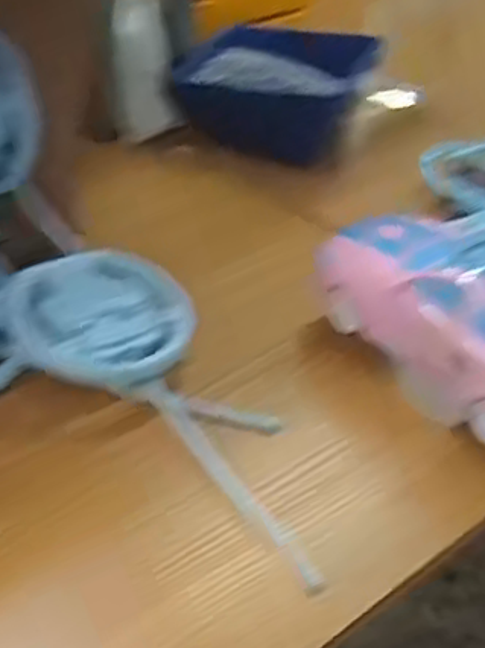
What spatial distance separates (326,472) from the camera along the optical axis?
52.7 centimetres

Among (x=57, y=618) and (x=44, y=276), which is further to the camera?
(x=44, y=276)

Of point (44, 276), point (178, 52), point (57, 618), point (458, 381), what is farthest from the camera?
point (178, 52)

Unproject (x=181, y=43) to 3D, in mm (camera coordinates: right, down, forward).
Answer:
(-48, -219, 733)

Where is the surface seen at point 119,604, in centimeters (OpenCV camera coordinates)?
(-6.1, 14.0, 44.5)

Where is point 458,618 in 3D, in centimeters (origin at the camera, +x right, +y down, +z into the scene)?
(29.3, 40.2, 122.6)

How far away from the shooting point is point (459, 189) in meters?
0.681

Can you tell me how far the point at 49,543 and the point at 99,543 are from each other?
0.99 inches

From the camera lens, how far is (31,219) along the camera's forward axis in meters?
0.589

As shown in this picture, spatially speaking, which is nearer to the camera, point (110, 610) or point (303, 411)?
point (110, 610)

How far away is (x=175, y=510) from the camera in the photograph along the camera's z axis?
1.527 ft

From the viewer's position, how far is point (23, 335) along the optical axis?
510 millimetres

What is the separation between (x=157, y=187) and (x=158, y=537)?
326 millimetres

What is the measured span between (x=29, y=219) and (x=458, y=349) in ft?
0.935

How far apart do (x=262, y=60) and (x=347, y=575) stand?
0.442 m

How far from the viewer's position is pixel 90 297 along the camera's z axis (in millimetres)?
535

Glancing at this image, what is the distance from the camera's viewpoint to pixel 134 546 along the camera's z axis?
18.00 inches

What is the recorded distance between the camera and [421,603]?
124.5cm

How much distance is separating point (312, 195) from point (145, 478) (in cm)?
30.3

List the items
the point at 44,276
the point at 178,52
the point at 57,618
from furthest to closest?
the point at 178,52 > the point at 44,276 > the point at 57,618

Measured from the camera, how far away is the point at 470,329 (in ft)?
1.555

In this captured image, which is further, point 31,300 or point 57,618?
point 31,300

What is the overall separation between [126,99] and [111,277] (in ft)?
0.745
